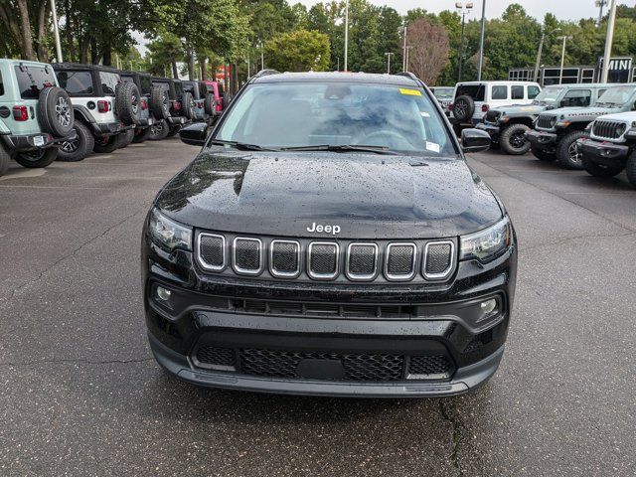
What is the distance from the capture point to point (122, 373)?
322 cm

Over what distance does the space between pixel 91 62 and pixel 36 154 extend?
2270 cm

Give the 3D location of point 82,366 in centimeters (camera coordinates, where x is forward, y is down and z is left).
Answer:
(330, 73, 134)

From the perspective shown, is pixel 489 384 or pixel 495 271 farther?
pixel 489 384

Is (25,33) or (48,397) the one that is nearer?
(48,397)

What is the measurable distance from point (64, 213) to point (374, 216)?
20.7 feet

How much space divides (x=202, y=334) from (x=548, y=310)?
2879 mm

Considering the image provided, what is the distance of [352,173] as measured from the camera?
9.64 feet

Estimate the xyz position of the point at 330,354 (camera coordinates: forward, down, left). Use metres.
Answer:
(2.38, 0.47, -0.05)

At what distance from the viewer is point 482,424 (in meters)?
2.79

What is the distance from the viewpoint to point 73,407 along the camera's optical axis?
2.88 m

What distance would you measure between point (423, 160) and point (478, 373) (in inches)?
51.7

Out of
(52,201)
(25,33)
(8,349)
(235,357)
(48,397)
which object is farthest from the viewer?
(25,33)

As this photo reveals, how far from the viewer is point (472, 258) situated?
2430mm

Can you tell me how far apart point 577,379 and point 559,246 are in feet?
10.6

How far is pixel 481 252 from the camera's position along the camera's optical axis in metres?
2.46

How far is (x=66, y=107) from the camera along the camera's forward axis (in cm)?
1098

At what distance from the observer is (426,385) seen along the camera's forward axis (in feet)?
7.97

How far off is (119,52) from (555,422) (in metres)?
30.1

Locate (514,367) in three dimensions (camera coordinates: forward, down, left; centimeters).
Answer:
(338, 75, -114)

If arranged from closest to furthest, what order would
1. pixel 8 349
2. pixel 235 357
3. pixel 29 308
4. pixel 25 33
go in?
pixel 235 357, pixel 8 349, pixel 29 308, pixel 25 33

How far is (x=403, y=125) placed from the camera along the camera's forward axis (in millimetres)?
3771

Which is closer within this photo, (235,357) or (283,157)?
(235,357)
